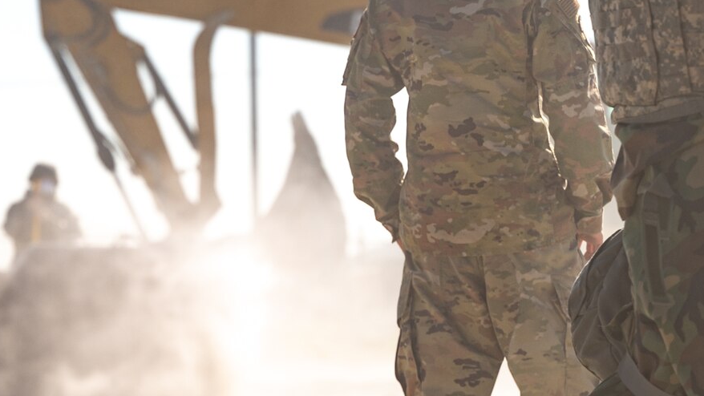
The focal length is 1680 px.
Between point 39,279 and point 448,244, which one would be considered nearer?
point 448,244

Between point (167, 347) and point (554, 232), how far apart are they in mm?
8840

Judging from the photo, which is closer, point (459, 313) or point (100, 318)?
point (459, 313)

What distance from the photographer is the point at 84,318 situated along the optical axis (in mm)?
13166

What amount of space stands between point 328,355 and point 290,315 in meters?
1.35

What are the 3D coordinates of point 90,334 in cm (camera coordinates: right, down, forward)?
(-205, 107, 1317)

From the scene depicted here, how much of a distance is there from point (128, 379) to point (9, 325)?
3.51ft

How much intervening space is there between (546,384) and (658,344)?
126 cm

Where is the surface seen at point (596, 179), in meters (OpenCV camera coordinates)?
(0.68, -0.05, 4.63)

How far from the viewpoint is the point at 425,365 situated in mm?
4701

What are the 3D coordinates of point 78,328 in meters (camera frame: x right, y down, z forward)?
(-2.14, 1.02, 13.18)

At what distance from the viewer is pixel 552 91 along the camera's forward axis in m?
4.64

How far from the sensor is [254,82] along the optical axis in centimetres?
2681

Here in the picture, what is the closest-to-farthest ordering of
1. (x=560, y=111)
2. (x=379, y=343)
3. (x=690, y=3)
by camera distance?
(x=690, y=3) → (x=560, y=111) → (x=379, y=343)

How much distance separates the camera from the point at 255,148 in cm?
2717

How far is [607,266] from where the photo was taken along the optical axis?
3535 mm

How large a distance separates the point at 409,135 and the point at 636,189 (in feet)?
5.17

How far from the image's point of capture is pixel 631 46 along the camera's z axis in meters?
3.35

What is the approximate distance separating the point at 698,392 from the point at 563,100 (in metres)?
1.59

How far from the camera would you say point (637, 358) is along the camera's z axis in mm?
3389

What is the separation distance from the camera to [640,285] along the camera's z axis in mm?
3276

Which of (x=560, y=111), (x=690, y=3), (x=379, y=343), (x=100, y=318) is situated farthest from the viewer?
(x=379, y=343)

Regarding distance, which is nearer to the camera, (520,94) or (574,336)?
(574,336)
